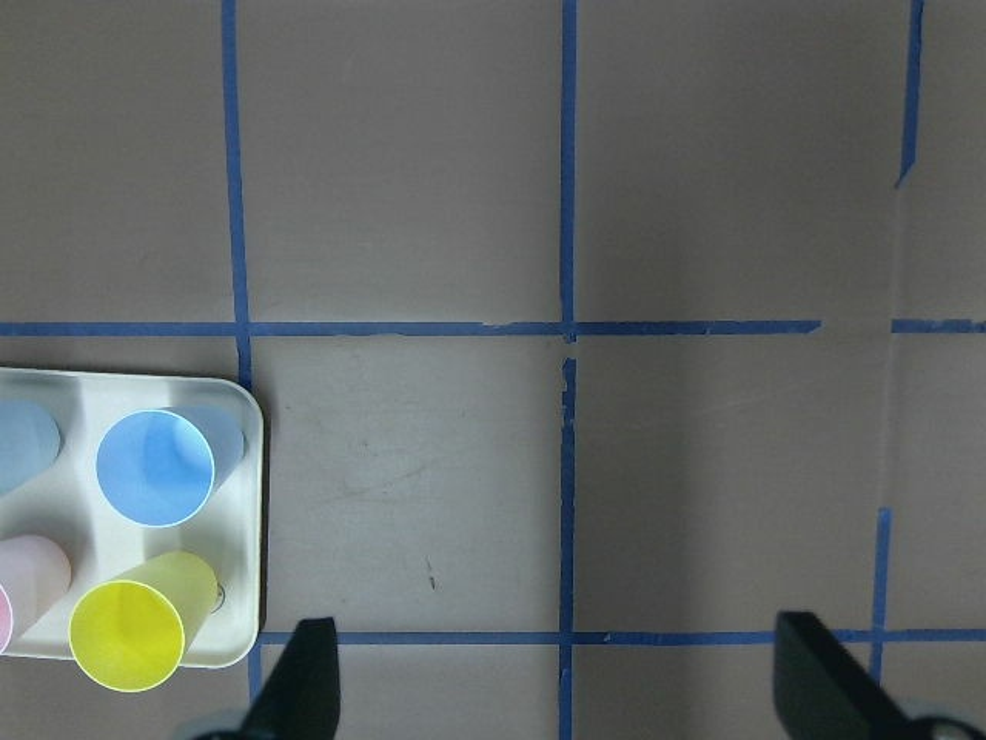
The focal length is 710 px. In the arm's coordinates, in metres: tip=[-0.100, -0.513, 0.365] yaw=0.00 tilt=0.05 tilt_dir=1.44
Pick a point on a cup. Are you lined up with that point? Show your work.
Cup: pixel (162, 458)
Where the gripper would land: (515, 416)
Gap right in the picture: about -0.250 m
Gap up in the picture: about -0.021 m
Picture right, in the arm's axes = (cos(yaw), sin(yaw)) = (cos(0.00), sin(0.00)) = (1.000, 0.000)
Picture up, in the arm's axes = (-sin(yaw), cos(yaw)) = (0.000, 1.000)
Move = gap right * picture right + gap up * picture up = -0.250 * (1.000, 0.000) + (-0.021) * (0.000, 1.000) = (-0.250, -0.021) m
Target = tip + move = (-0.100, -0.513) + (-0.250, -0.021) = (-0.350, -0.534) m
Length of the move = sqrt((-0.250)^2 + (-0.021)^2) = 0.251 m
Lined up (within 0.02 m)? 0.251 >= 0.02, so no
